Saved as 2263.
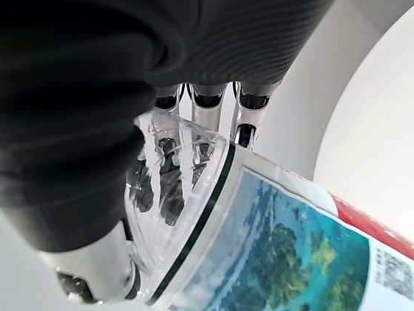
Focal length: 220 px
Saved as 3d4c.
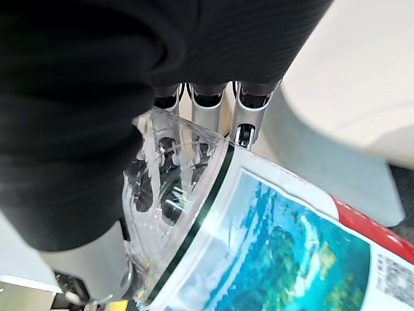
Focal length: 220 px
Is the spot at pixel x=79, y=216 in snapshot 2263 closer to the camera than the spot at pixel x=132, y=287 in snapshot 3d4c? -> yes
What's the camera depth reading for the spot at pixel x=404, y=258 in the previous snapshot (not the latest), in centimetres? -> approx. 10.1 cm
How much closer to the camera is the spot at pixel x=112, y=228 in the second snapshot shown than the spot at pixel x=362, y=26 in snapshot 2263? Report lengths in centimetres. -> 55.5 cm
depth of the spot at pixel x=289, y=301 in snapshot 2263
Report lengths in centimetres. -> approx. 8.6 cm
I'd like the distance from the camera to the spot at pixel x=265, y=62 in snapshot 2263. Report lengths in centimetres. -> approx. 7.5 cm
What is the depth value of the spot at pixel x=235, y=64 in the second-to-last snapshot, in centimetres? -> approx. 7.3 cm
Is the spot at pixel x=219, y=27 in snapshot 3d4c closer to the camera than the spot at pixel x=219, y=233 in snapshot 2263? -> yes
